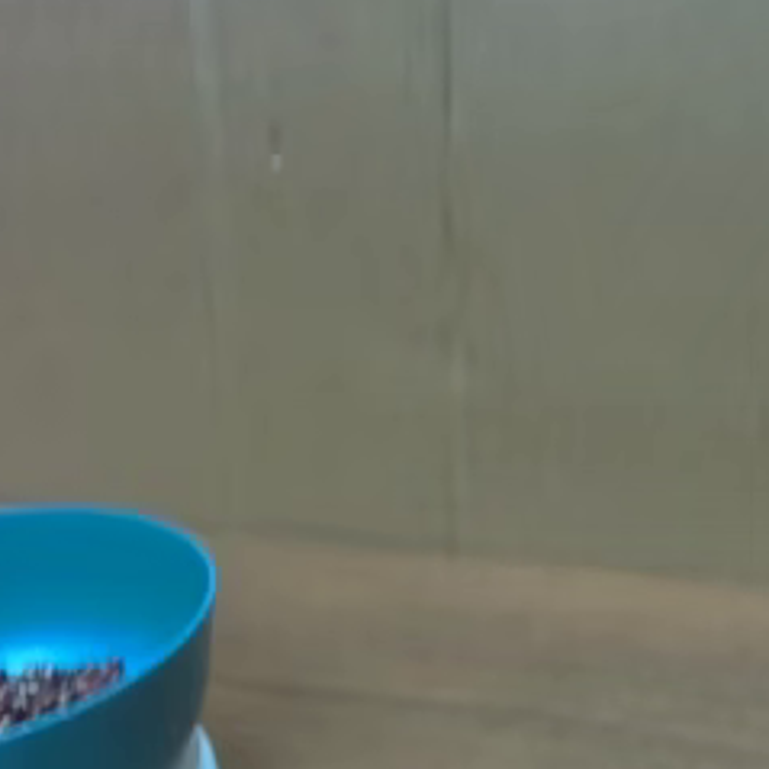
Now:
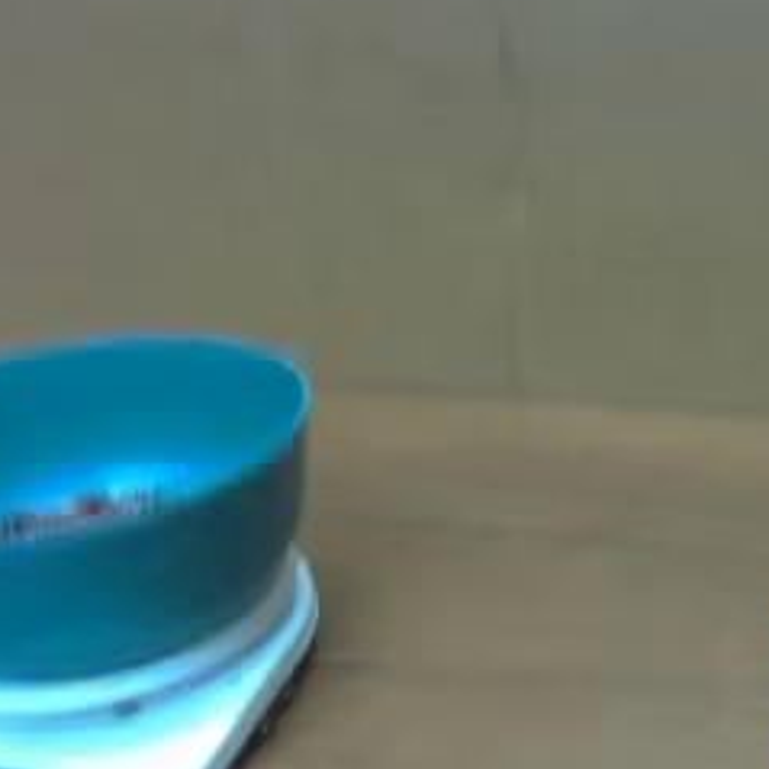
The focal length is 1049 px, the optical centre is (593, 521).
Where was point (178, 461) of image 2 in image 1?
[76, 642]
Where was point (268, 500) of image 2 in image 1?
[164, 700]
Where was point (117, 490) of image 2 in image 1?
[15, 668]
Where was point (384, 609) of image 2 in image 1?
out of view
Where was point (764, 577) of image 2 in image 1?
[684, 765]
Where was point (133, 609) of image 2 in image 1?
out of view
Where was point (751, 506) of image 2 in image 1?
[676, 683]
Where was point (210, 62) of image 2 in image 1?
[150, 213]
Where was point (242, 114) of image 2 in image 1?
[180, 263]
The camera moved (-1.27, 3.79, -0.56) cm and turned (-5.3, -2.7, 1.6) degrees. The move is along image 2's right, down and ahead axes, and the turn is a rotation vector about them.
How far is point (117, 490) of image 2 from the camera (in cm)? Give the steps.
In image 1: (15, 668)
Lens distortion: small
Without the rotation = (15, 668) rotated by (5.3, 2.7, -1.6) degrees = (86, 583)
Disparity in y = 583 - 490 = 93 px
Pixels from centre = 583 - 521 = 62 px
Depth = (focal length * move down - pixels from centre * move ahead) / disparity = (1049 * 3.79 - 62 * (-0.56)) / 93 = (3975.71 - (-34.72)) / 93 = 4010.43 / 93 = 43.1 cm
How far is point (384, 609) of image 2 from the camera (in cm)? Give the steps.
In image 1: out of view, so can't triangulate
Estimated depth: about 44.5 cm
